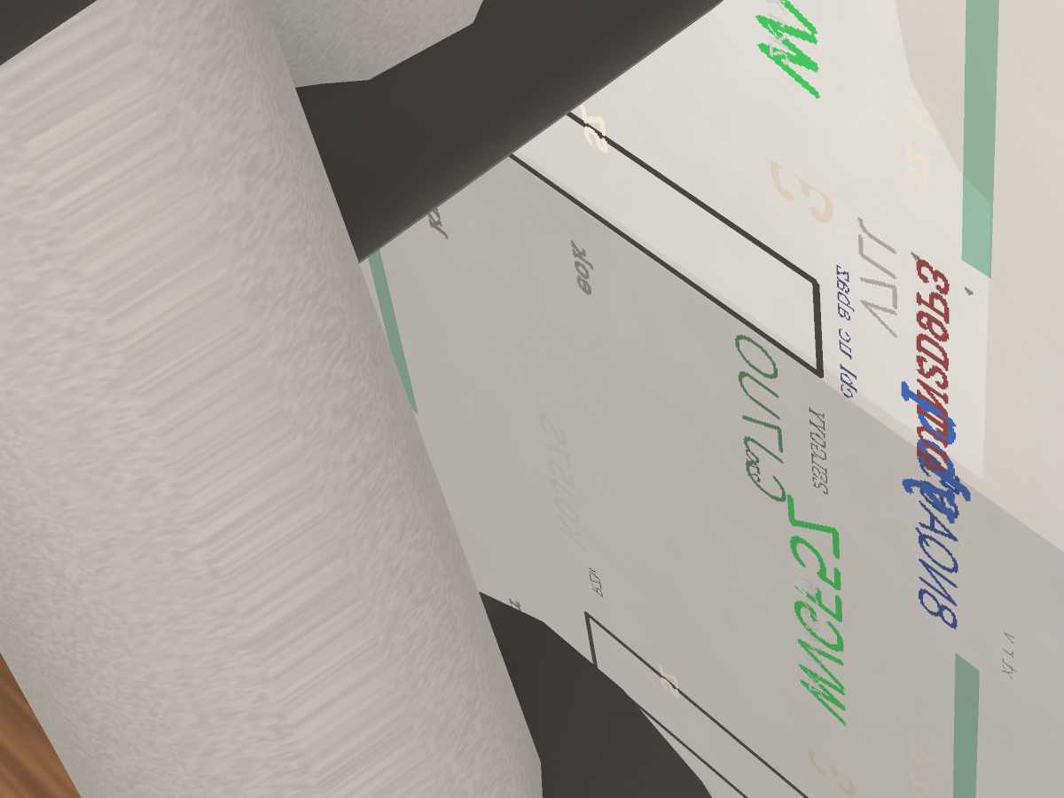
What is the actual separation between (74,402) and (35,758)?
0.418 metres

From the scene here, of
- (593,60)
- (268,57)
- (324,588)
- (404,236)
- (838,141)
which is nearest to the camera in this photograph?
(268,57)

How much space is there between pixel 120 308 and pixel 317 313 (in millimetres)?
31

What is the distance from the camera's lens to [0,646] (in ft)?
1.139

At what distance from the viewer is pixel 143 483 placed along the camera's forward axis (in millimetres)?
310

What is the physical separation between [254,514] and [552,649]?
0.106 m

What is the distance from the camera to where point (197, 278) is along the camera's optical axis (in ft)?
0.977

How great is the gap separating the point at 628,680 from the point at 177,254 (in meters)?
0.903

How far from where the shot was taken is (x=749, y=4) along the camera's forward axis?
0.758 m

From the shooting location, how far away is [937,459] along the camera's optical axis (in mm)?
833

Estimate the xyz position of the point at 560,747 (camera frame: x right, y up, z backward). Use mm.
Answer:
(5, -55, -403)

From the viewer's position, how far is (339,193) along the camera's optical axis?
1.252 feet

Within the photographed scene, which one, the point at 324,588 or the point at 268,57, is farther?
the point at 324,588

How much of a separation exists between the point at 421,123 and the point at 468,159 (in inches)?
0.71

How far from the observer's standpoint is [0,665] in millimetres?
720

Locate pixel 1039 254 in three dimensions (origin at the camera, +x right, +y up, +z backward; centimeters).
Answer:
(14.3, 4.0, -71.8)

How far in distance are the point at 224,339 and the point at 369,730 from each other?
71 mm

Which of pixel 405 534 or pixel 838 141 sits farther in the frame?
pixel 838 141

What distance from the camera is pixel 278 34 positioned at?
34.1cm

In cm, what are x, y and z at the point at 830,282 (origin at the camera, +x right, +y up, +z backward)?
(9.6, 3.7, -81.9)

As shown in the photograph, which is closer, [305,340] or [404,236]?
[305,340]

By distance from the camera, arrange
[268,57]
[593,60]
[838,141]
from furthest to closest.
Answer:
[838,141]
[593,60]
[268,57]

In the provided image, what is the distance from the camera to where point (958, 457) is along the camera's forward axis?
2.695 feet
